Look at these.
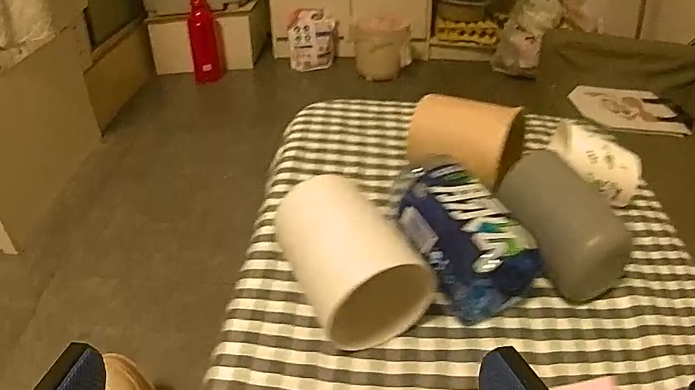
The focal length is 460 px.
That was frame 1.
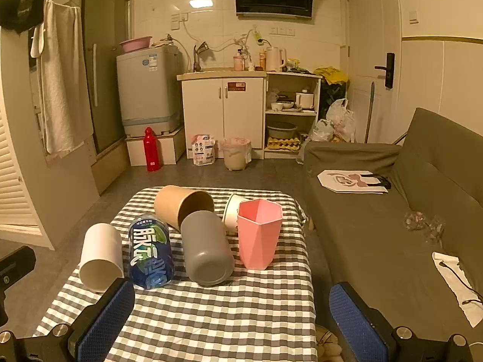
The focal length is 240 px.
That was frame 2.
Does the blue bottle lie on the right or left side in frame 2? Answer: left
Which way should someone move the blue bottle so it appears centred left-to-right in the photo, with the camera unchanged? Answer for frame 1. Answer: left
